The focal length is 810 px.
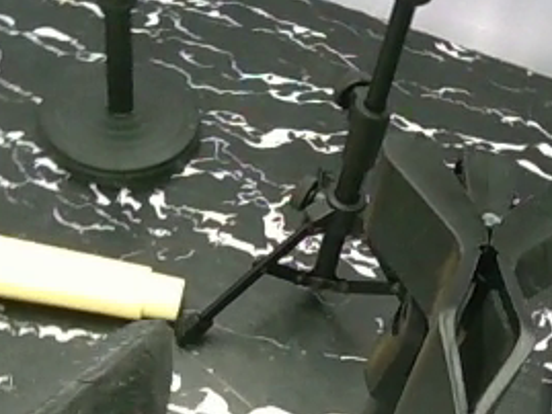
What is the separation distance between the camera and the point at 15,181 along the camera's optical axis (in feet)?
1.791

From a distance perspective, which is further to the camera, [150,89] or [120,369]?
[150,89]

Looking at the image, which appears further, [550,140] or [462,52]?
[462,52]

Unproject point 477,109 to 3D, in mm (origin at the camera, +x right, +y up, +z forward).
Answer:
(166, 80, 651)

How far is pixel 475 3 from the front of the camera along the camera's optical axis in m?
0.693

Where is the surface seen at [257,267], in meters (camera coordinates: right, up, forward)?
(-0.009, -0.035, 0.461)

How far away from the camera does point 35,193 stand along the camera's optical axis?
1.774 ft

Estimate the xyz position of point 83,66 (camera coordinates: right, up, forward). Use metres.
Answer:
(-0.138, 0.101, 0.612)

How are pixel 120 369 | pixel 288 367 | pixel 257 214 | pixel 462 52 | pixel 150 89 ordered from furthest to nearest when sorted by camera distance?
pixel 462 52 > pixel 150 89 > pixel 257 214 > pixel 288 367 > pixel 120 369

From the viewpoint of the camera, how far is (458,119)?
2.100 ft

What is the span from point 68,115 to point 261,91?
145 millimetres

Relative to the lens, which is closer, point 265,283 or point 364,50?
point 265,283

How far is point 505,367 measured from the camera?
0.138 metres

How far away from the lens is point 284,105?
623mm

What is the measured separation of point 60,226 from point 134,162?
6.3 cm

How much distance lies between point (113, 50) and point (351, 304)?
22.0cm

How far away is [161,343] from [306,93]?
1.659 ft

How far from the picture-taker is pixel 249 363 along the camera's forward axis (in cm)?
48.1

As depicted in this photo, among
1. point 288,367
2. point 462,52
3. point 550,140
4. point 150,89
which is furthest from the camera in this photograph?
point 462,52

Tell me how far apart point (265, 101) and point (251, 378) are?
0.233m

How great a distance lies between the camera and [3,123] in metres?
0.574

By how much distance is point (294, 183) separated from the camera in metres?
0.575

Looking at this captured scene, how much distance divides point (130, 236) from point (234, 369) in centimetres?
11.5
